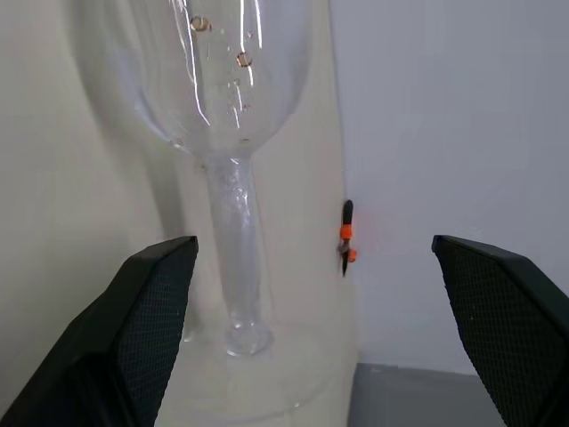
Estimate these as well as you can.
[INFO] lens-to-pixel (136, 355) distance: 6.2 cm
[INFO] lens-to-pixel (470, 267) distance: 8.4 cm
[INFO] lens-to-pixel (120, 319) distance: 6.0 cm
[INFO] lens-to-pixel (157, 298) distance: 7.1 cm
